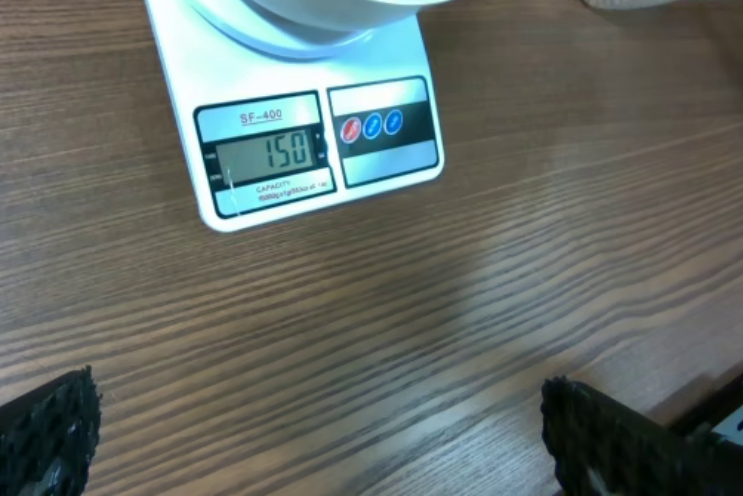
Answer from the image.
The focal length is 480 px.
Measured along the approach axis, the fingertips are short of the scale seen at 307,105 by 7 inches.
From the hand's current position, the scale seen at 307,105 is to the left.
